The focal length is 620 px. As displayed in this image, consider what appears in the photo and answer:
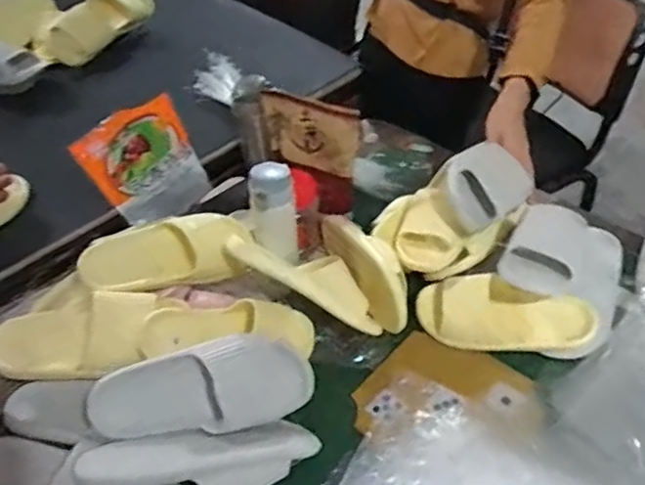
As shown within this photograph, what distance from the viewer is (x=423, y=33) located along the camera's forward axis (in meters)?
1.16

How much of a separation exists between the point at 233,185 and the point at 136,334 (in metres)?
0.35

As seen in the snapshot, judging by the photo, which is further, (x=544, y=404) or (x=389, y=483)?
(x=544, y=404)

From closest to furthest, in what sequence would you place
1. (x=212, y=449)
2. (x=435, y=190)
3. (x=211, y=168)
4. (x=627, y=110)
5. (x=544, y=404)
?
(x=212, y=449) < (x=544, y=404) < (x=435, y=190) < (x=211, y=168) < (x=627, y=110)

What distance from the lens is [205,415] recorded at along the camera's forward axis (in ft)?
2.46

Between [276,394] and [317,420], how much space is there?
108 millimetres

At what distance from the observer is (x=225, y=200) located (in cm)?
104.9

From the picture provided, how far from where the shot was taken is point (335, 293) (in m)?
0.85

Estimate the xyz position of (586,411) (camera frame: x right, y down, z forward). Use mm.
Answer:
(328, 209, 768)

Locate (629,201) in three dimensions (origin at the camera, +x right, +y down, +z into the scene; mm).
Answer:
(1047, -138, 2104)

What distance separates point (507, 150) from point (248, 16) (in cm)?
64.6

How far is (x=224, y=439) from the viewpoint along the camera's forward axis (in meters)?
0.72

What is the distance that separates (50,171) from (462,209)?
1.00 m

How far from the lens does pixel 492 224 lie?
900 millimetres

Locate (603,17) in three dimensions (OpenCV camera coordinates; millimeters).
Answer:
(743, -596, 1635)

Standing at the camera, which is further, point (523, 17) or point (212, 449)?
point (523, 17)

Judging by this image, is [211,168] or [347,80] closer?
[211,168]

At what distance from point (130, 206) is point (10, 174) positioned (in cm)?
17.9

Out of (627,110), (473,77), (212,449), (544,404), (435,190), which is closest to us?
(212,449)

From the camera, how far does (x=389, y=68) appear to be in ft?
4.01

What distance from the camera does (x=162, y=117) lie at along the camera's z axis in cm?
95.6

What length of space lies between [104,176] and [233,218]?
205 mm

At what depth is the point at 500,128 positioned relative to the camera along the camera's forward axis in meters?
0.94
